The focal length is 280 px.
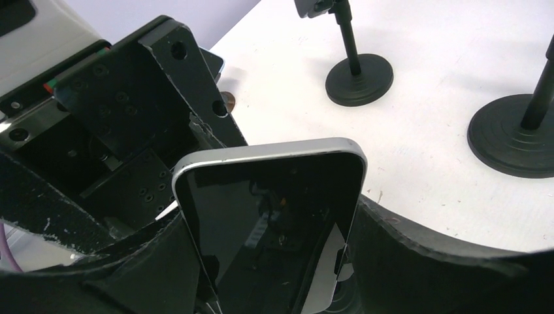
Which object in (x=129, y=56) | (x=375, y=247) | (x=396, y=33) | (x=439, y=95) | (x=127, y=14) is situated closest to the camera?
(x=375, y=247)

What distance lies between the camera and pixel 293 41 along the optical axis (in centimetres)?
63.4

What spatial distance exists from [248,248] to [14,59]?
4.58 inches

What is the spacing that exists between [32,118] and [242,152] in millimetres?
85

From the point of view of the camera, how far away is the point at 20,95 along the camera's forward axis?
108 millimetres

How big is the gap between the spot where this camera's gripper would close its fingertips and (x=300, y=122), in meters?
0.347

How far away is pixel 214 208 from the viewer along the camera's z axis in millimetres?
101

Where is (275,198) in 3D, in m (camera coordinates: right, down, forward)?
(-0.001, 0.014, 0.102)

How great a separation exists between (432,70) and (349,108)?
137 mm

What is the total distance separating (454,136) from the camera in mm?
363

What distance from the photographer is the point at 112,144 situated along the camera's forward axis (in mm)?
128

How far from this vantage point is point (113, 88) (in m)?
0.120

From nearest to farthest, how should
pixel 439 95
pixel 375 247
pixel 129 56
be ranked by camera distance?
pixel 375 247
pixel 129 56
pixel 439 95

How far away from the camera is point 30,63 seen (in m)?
0.110

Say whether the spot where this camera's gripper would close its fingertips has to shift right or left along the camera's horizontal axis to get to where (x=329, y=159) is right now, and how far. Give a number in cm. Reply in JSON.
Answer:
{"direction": "right", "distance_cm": 1.9}

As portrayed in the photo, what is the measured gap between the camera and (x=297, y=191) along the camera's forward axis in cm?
10.2

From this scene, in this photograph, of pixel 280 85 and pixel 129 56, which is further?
pixel 280 85

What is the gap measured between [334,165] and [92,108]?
0.333 feet

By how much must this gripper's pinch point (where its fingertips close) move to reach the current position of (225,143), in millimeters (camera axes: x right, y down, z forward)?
(-25, -26, -6)

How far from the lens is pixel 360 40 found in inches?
21.38

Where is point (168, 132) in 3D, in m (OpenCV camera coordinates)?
(-0.057, -0.014, 0.147)

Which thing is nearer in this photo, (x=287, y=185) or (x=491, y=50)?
(x=287, y=185)

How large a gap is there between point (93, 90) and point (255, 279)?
105mm

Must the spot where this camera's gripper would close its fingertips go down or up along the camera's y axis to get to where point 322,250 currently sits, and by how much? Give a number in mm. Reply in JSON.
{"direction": "down", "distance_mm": 21}

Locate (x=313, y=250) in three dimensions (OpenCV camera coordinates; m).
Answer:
(0.015, 0.039, 0.119)

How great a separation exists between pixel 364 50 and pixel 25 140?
1.732 feet

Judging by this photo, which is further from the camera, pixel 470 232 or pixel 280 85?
pixel 280 85
